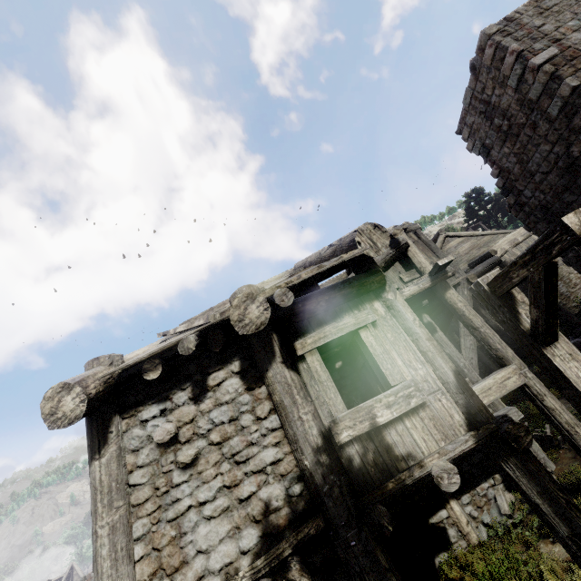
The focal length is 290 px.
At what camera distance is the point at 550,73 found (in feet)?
28.0

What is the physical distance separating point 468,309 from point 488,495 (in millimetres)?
4662

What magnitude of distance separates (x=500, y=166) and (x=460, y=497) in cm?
1249

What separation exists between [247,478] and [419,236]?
9.94 meters

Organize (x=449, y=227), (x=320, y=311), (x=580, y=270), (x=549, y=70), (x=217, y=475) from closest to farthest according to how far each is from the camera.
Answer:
(x=217, y=475)
(x=320, y=311)
(x=549, y=70)
(x=580, y=270)
(x=449, y=227)

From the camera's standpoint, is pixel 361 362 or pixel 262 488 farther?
pixel 361 362

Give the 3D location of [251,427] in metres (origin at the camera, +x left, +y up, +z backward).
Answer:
(0.53, -1.87, -3.98)

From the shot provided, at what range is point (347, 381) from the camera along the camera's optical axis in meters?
8.71

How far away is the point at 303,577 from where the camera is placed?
3010 mm

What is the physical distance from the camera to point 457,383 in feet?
13.2

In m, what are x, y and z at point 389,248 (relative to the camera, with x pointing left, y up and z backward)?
(-2.70, 1.15, -7.89)

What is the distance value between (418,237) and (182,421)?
32.7 feet

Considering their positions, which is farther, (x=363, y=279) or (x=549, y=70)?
(x=549, y=70)

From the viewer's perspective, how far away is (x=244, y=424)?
4004 mm

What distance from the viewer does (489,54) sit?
32.4ft

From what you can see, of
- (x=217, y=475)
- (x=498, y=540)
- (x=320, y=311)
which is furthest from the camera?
(x=498, y=540)

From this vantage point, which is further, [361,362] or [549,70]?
[549,70]

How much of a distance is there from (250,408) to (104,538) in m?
2.14

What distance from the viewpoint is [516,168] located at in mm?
11641

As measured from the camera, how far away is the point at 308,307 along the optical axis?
4754mm

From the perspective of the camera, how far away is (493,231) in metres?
19.1

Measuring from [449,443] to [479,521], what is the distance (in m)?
5.51

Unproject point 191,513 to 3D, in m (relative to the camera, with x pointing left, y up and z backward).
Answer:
(1.22, -2.73, -3.56)
